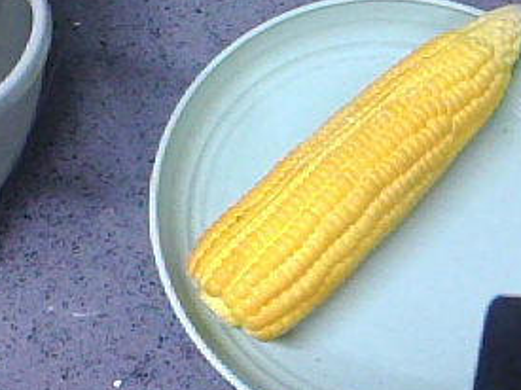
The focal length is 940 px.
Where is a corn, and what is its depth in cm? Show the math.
Position in the image: (281, 250)
Endpoints: (331, 118), (414, 206)
Size in pixels = sqrt((414 - 331)^2 + (206 - 118)^2) = 121 px
True size: about 4.7 cm
Depth = focal length * true size / size in pixels = 940 * 4.7 / 121 = 36.5 cm
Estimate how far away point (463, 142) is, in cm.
37.6
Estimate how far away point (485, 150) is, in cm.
40.3
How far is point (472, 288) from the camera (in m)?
0.380
